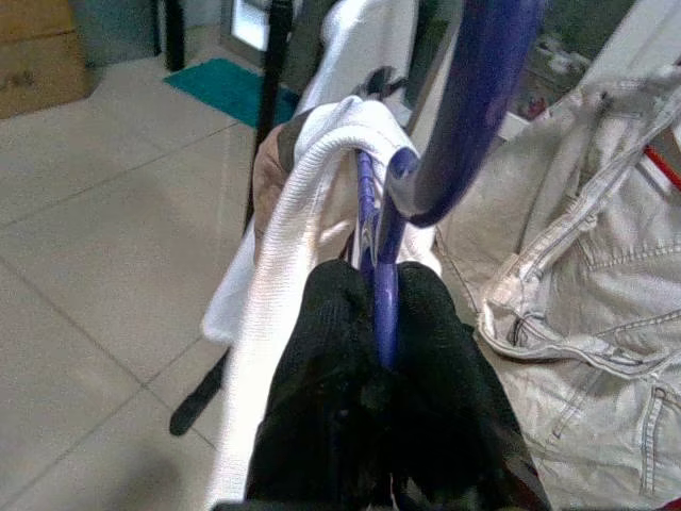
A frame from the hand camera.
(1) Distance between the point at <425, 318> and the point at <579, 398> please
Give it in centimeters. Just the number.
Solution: 43.9
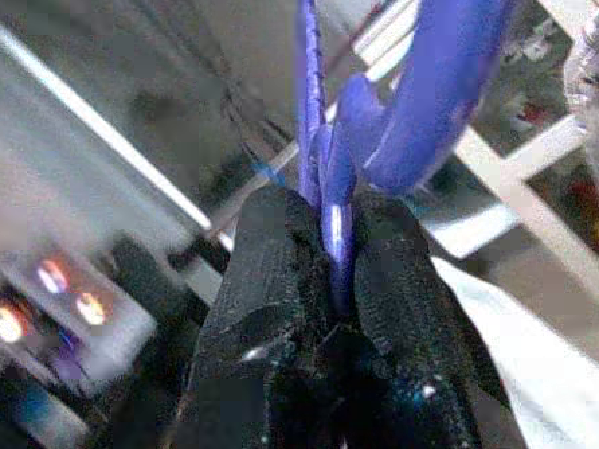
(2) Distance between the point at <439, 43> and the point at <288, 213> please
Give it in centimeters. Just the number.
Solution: 3.1
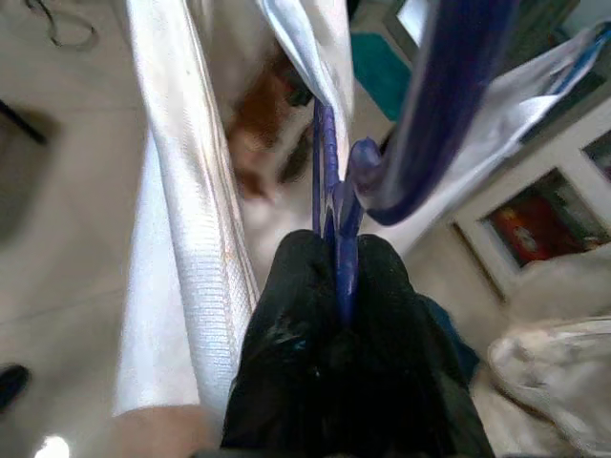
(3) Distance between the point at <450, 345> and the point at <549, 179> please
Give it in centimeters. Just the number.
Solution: 120.3
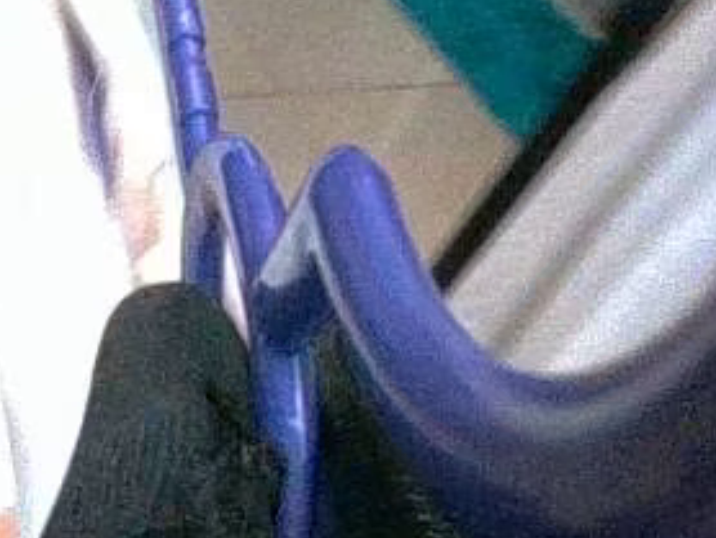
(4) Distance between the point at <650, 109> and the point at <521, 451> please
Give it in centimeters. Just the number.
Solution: 55.8
